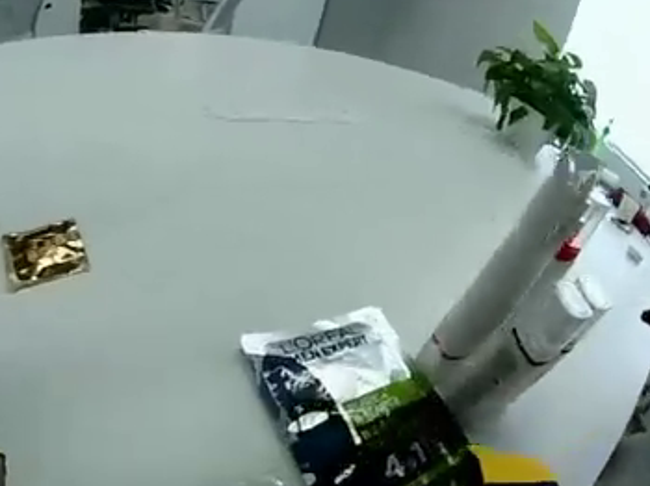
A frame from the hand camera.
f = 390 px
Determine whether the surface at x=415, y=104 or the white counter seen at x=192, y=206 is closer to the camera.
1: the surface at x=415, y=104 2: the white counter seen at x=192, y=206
2: the white counter seen at x=192, y=206
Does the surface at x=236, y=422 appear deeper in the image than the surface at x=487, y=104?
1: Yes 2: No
2: No
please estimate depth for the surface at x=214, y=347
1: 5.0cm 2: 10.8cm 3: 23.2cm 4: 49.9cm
3: 23.2cm
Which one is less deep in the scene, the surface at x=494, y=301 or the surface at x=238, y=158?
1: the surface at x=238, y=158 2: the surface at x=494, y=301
2: the surface at x=494, y=301
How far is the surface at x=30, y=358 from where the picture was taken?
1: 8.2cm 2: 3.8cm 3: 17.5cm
3: 17.5cm
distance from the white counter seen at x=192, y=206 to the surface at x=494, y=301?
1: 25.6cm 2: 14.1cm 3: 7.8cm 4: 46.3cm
1: 25.6cm
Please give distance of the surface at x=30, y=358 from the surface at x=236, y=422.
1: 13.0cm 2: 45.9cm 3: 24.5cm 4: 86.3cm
1: 13.0cm
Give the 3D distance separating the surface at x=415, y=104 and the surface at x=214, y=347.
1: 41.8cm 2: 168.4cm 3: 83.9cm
3: 83.9cm
